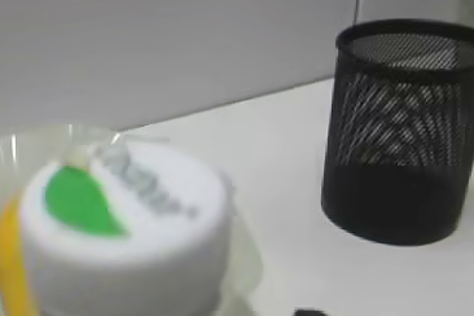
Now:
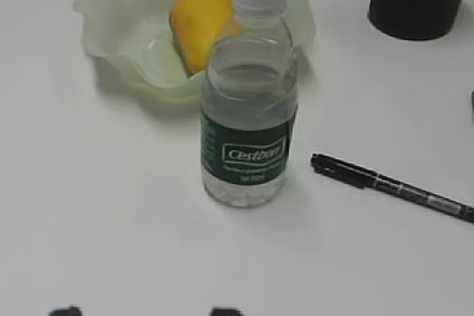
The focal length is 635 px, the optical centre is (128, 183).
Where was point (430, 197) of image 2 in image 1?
out of view
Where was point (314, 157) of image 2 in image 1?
out of view
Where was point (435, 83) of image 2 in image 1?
out of view
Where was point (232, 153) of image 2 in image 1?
out of view
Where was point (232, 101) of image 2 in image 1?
out of view
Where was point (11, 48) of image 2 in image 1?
out of view
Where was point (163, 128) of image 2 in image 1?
out of view
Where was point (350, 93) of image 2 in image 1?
out of view
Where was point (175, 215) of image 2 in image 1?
out of view
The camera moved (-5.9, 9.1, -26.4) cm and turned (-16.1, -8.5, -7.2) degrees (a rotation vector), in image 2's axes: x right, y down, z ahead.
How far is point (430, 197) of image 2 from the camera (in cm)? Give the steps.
In image 1: out of view, so can't triangulate
Depth by eye: about 45.2 cm
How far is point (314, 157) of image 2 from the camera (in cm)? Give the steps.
In image 1: out of view, so can't triangulate
Depth by eye: about 48.5 cm
